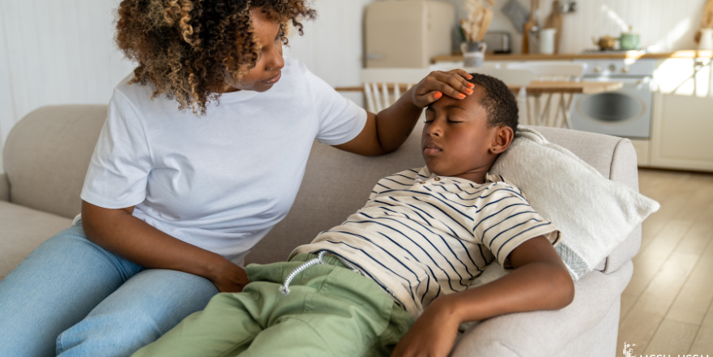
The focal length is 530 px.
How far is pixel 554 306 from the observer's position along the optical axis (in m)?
0.82

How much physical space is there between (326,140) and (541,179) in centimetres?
54

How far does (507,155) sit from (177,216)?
2.35 ft

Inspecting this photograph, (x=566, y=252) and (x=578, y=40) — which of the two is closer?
(x=566, y=252)

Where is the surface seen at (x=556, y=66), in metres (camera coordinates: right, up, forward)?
(1.20, 0.68, 3.21)

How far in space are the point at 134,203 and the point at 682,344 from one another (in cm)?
166

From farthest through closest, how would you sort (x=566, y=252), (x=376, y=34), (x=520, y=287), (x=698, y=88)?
(x=376, y=34)
(x=698, y=88)
(x=566, y=252)
(x=520, y=287)

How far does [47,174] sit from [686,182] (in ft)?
12.8

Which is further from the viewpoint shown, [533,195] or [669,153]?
[669,153]

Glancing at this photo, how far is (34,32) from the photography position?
101 inches

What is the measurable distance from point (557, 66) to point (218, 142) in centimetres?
266

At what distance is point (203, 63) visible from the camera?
0.97 metres

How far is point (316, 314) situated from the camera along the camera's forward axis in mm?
811

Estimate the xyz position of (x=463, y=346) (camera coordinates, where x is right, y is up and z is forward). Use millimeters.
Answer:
(153, -240, 765)

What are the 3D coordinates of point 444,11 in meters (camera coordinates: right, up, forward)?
(0.77, 1.45, 4.65)

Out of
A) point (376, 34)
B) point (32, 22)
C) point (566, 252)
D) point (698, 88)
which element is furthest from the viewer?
point (376, 34)

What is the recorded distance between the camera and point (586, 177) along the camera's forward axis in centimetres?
98

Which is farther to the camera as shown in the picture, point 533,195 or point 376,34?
point 376,34

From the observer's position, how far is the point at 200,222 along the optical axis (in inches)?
45.2

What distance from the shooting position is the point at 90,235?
3.57 ft

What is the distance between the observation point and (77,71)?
2.75 m

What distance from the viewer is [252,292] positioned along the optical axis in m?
0.96

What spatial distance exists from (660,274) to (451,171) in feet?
5.23
